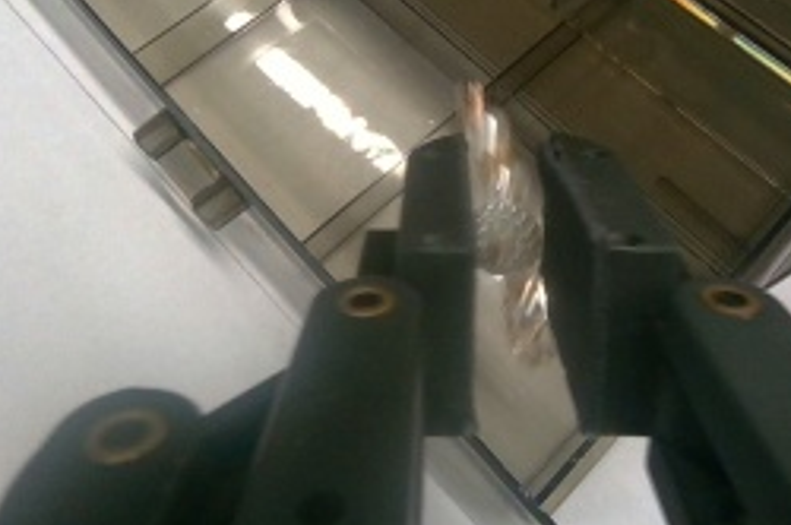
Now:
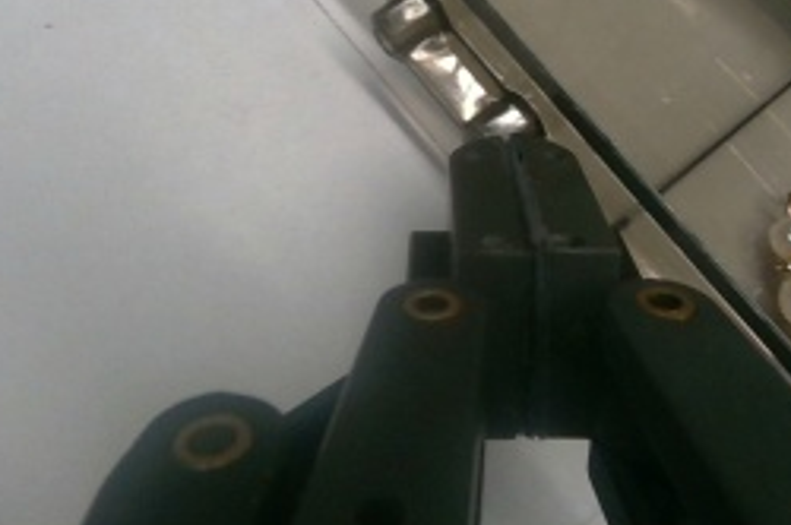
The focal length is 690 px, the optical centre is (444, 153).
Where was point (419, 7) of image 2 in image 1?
[166, 131]
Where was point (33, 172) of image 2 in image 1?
out of view
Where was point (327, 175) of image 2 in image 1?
[117, 244]
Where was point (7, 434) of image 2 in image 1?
out of view
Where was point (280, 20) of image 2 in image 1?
[88, 141]
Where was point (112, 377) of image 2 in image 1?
out of view
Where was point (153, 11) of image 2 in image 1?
out of view
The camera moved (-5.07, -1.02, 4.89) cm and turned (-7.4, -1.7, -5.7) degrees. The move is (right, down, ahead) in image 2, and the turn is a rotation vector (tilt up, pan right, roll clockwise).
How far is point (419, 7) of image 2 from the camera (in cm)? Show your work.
In image 1: (166, 131)
Lens distortion: small
Without the rotation = (166, 131) rotated by (7.4, 1.7, 5.7) degrees = (194, 15)
Parallax in x = 194 - 419 = -225 px
Pixels from centre = 194 - 444 = -250 px
Depth = (focal length * move right - pixels from centre * move ahead) / parallax = (690 * (-5.07) - (-250) * 4.89) / (-225) = (-3498.3 - (-1222.5)) / (-225) = -2275.8 / (-225) = 10.1 cm
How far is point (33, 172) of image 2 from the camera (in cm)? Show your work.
In image 1: out of view, so can't triangulate
Depth by eye: about 12.3 cm
